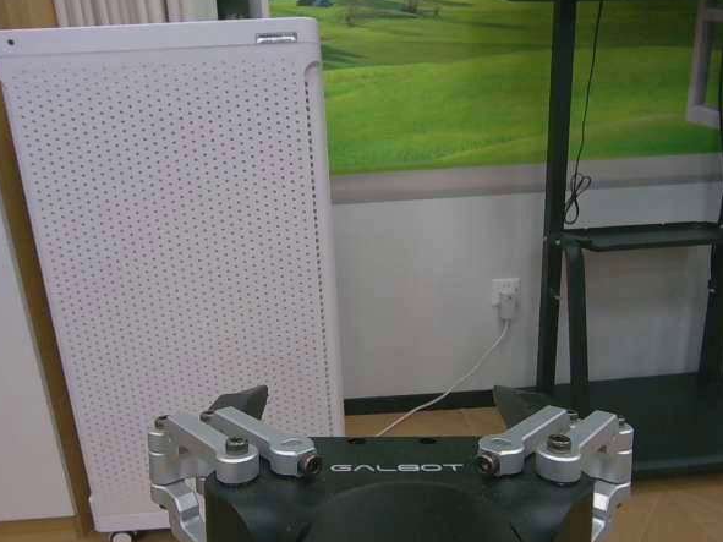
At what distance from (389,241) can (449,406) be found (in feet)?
1.92

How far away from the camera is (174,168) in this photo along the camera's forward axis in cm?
86.7

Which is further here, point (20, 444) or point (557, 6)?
point (557, 6)

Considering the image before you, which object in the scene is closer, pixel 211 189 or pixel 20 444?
pixel 211 189

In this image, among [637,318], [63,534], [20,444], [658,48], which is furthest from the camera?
[637,318]

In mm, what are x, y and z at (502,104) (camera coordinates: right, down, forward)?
(396, -468, 1374)

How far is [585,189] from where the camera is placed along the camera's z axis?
1.41 metres

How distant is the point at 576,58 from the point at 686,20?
31.0cm

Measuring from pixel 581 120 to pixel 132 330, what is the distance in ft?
4.24

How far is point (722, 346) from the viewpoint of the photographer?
4.781ft

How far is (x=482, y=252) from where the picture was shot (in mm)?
1475

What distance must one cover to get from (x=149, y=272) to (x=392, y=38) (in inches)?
35.27

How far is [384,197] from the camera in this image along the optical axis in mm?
1423

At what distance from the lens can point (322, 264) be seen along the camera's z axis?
36.54 inches

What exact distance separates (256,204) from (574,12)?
0.93 m

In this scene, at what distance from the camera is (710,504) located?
111.7cm

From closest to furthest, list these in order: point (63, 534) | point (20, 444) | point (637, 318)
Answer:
point (20, 444)
point (63, 534)
point (637, 318)

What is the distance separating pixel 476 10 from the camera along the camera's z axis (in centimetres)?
131.3

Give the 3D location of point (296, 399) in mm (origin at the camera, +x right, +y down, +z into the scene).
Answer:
(-134, 265, 986)

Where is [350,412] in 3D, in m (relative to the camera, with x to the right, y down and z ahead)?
(-0.037, 0.466, 1.570)

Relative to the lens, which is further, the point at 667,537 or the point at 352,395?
the point at 352,395

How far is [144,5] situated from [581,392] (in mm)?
1419

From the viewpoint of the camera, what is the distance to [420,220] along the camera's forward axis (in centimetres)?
144.5
